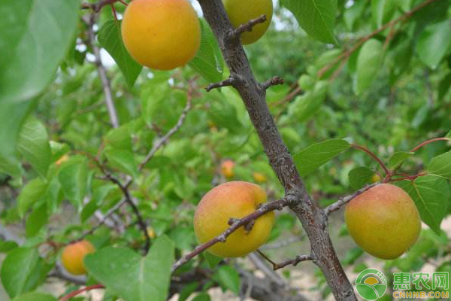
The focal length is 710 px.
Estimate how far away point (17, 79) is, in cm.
28.3
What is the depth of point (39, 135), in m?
0.489
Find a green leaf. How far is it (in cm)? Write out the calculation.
Pixel: (119, 50)
Endpoints: (104, 22), (134, 81)
Size in the image = √((134 − 104)² + (81 − 22)²) = 66 px
Actual size ≈ 4.1 cm
Depth = focal length × actual size / size in the image = 710 × 4.1 / 66 = 44.1 cm
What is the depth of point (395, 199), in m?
0.427
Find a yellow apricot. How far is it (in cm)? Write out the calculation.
Pixel: (228, 210)
Endpoints: (207, 250), (261, 187)
Size in the image = √((261 − 207)² + (250 − 187)²) = 83 px
Actual size ≈ 4.8 cm
Depth = focal length × actual size / size in the image = 710 × 4.8 / 83 = 41.1 cm
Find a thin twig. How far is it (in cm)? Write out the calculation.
Pixel: (232, 229)
Endpoints: (172, 266), (283, 199)
Size in the image = √((283 − 172)² + (266 − 199)²) = 130 px
Actual size ≈ 7.2 cm
Depth = focal length × actual size / size in the image = 710 × 7.2 / 130 = 39.3 cm
